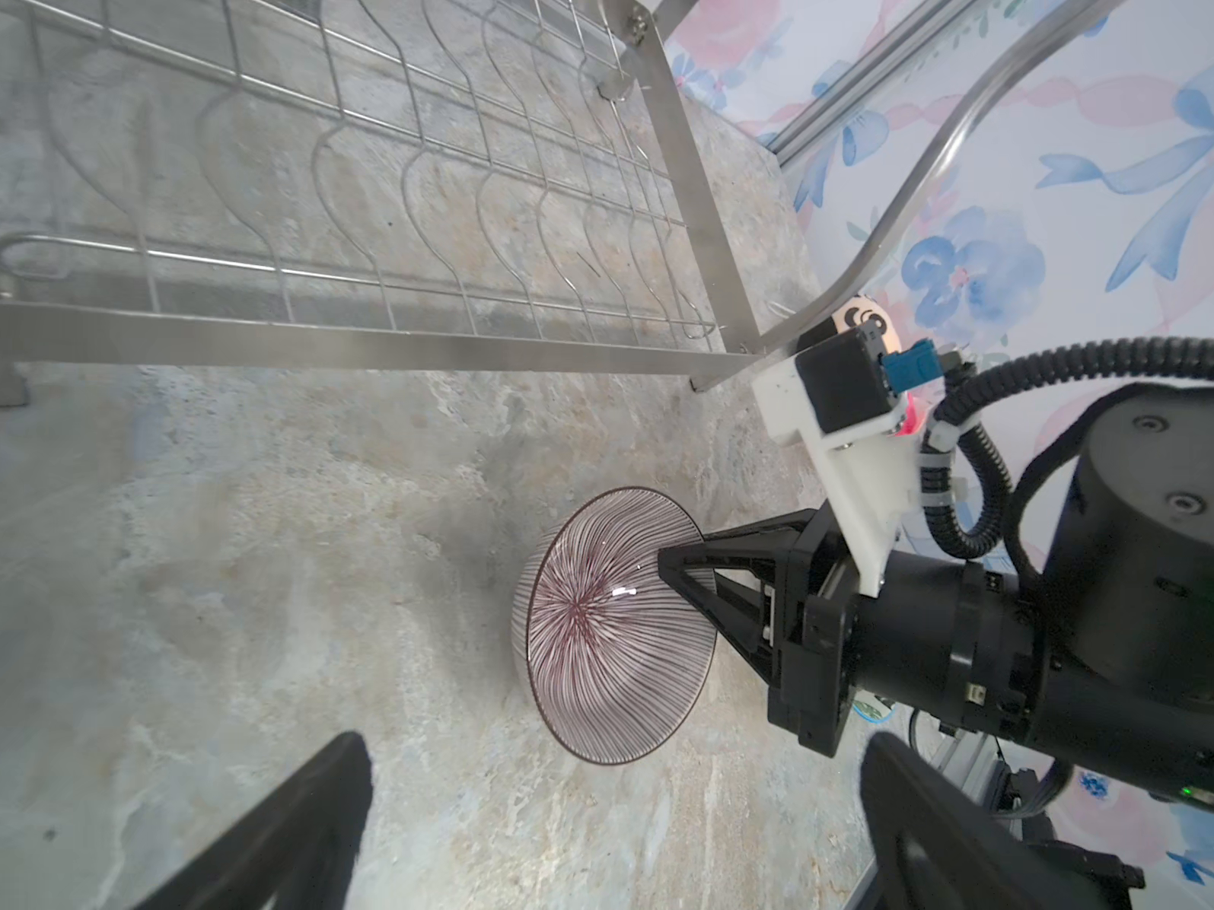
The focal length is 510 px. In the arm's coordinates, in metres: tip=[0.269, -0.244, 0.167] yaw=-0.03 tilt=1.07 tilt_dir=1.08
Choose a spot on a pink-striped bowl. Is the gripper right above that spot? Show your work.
Pink-striped bowl: at (615, 653)
Spot straight below the gripper: (365, 743)
Error right in the image ≈ 0.110 m
Error up in the image ≈ 0.036 m
Image right, in the arm's axes = (cos(yaw), sin(yaw)) = (cos(-0.03), sin(-0.03)) = (1.000, -0.030)
Image up, in the arm's axes = (-sin(yaw), cos(yaw)) = (0.030, 1.000)
Move = error right × image right + error up × image up = 0.110 × (1.000, -0.030) + 0.036 × (0.030, 1.000) = (0.111, 0.033) m
Goal = tip + move = (0.269, -0.244) + (0.111, 0.033) = (0.380, -0.211) m
Length of the move = √(0.111² + 0.033²) = 0.116 m
Lined up (within 0.02 m)? 0.116 ≥ 0.02, so no
